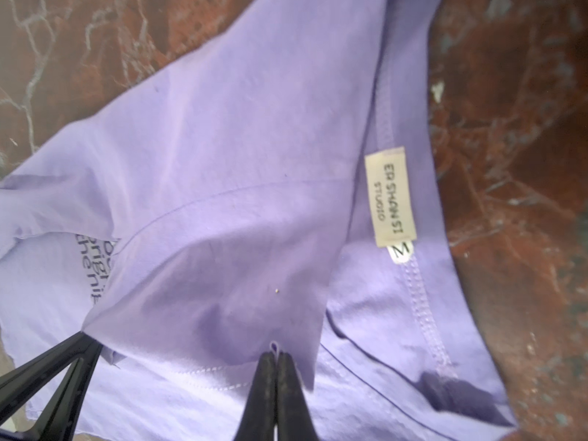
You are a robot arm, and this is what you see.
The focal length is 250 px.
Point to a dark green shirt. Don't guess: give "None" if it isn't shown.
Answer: None
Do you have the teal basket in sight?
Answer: no
